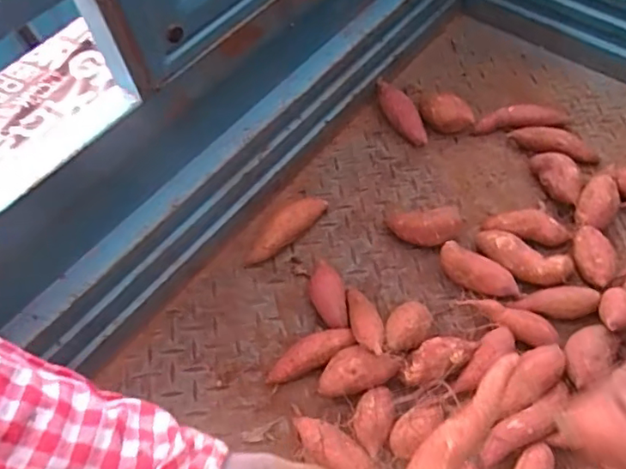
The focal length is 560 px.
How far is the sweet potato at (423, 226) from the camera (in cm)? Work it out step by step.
Edges: (388, 227), (462, 218)
True size ~ 10.5 cm
Size in pixels = sqrt((462 - 388)**2 + (227 - 218)**2) = 75 px
Depth = focal length * true size / size in pixels = 560 * 10.5 / 75 = 78.4 cm
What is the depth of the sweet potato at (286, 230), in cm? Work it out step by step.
Edges: (245, 263), (321, 198)
True size ~ 14.2 cm
Size in pixels = sqrt((321 - 245)**2 + (263 - 198)**2) = 100 px
Depth = focal length * true size / size in pixels = 560 * 14.2 / 100 = 79.5 cm
